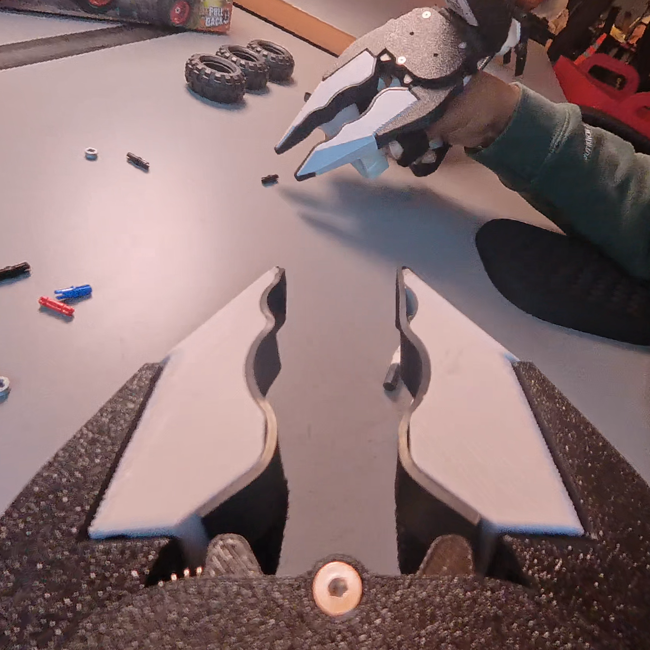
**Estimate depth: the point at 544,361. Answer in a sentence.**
The image puts the point at 544,361 at a depth of 30.5 cm.

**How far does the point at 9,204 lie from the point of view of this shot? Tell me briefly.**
The point at 9,204 is at a depth of 25.1 cm.

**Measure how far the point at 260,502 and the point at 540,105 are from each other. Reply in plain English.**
Straight-line distance, the point at 260,502 to the point at 540,105: 40.5 cm.

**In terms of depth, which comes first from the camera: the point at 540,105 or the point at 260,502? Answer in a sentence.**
Of the point at 540,105 and the point at 260,502, the camera is closer to the point at 260,502.

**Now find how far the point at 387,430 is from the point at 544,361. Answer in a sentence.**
The Euclidean distance from the point at 544,361 to the point at 387,430 measures 15.5 cm.

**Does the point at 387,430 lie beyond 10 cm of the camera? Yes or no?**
Yes

